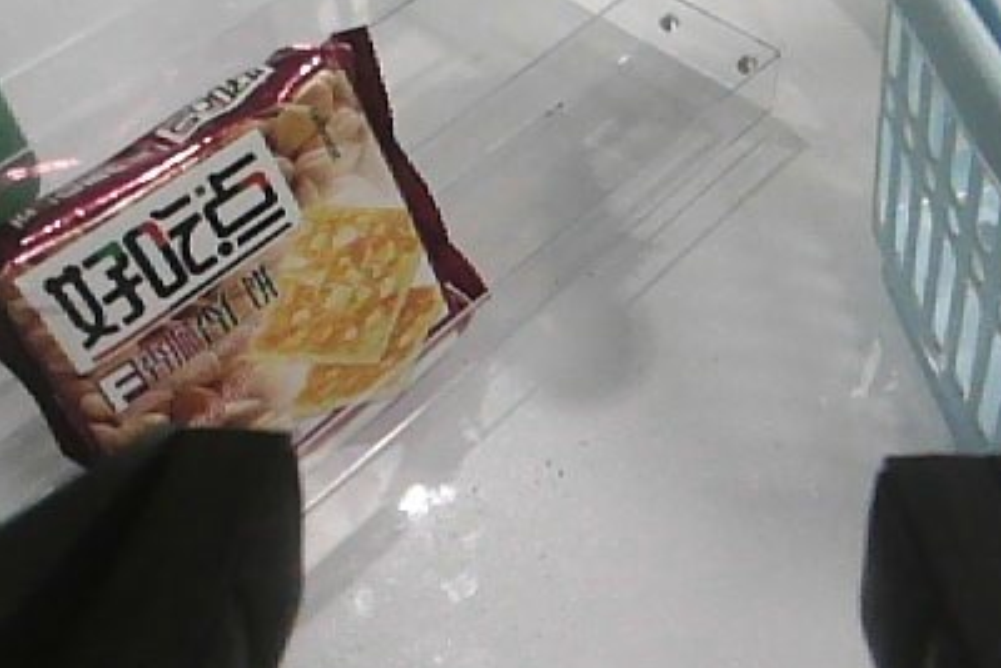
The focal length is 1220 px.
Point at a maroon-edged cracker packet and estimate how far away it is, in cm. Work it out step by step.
Location: (256, 271)
Endpoints: (33, 392), (419, 176)
Size in the image = √((419 - 33)² + (392 - 176)²) = 442 px
Actual size ≈ 13.9 cm
Distance from the camera = focal length · actual size / size in the image = 1220 · 13.9 / 442 = 38.4 cm
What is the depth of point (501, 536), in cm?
41.4
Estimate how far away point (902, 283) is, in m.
0.452
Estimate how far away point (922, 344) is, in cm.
44.2
